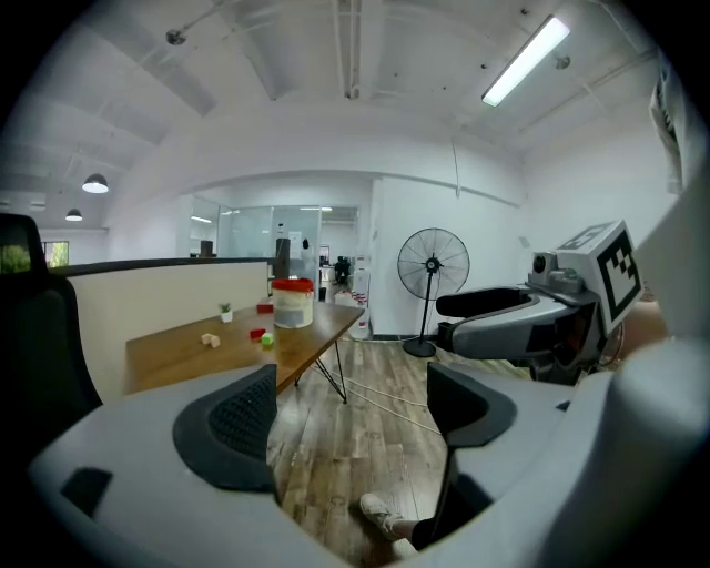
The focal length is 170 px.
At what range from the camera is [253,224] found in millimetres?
3793

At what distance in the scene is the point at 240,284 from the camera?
1.086m

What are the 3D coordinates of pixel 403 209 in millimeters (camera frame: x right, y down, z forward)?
(592, -917, 1934)

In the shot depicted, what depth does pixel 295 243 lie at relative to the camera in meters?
3.915

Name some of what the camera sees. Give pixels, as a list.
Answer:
- wooden floor [333,444]

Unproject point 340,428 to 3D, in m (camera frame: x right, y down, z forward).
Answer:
(-0.098, 0.931, 0.866)

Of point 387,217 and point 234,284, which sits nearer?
point 234,284

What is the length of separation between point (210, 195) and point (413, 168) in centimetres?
424.6

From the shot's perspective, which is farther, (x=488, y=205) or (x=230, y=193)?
(x=230, y=193)

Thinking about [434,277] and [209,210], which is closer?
[434,277]

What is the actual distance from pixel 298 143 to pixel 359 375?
2837mm

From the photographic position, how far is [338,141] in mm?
1773

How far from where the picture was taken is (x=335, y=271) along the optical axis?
14.438 feet

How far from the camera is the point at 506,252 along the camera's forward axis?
6.537 ft

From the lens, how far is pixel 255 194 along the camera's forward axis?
3.566 metres

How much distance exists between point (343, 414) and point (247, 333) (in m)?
0.892

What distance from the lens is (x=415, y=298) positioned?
208.2 cm

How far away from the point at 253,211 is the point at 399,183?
12.263 feet
